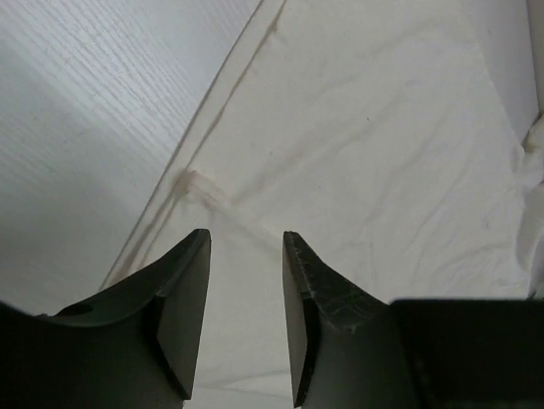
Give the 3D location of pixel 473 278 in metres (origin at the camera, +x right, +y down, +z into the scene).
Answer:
(0.267, 0.097, 0.525)

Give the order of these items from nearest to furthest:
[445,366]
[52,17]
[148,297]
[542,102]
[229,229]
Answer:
[445,366], [148,297], [52,17], [229,229], [542,102]

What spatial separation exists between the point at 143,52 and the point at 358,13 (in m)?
0.159

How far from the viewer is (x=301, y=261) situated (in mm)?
111

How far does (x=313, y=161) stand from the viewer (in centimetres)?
27.8

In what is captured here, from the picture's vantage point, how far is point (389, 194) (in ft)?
1.143

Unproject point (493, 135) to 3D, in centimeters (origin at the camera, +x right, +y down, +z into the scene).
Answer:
(25.5, -7.9, 45.2)

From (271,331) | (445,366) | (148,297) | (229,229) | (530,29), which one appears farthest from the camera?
(530,29)

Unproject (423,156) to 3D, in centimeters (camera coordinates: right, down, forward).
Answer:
(14.1, -4.5, 36.8)

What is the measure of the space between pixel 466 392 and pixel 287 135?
0.766 feet

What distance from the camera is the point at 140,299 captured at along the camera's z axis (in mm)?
82

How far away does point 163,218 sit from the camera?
0.705 ft

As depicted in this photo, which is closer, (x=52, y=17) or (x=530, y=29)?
(x=52, y=17)

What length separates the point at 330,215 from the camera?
304 millimetres

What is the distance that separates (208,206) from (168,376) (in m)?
0.147

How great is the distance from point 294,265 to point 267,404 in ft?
0.819

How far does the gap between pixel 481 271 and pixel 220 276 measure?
42.9 cm

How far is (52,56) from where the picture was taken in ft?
0.529

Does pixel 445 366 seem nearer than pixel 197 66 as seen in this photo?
Yes

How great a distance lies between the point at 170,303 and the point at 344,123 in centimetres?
22.8

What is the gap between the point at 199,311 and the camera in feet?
0.440

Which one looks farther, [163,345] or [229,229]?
[229,229]

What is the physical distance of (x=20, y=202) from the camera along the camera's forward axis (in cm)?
16.8
